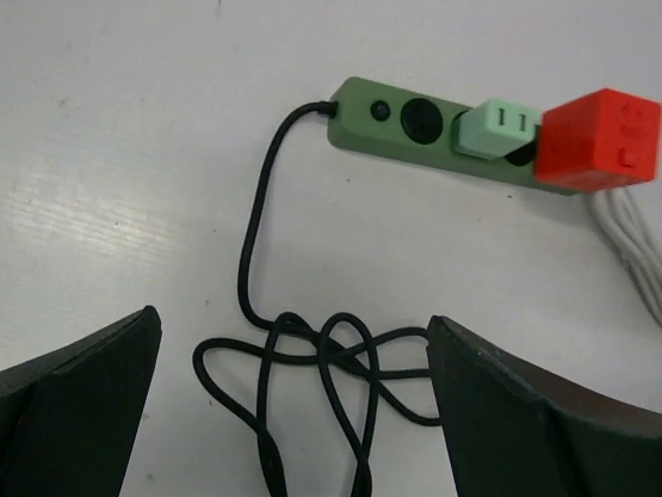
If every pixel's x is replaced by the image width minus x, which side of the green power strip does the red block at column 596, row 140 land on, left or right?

left

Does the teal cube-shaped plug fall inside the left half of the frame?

no

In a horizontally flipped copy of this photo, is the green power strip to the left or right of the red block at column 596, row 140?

right

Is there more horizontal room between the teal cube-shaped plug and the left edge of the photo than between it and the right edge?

yes

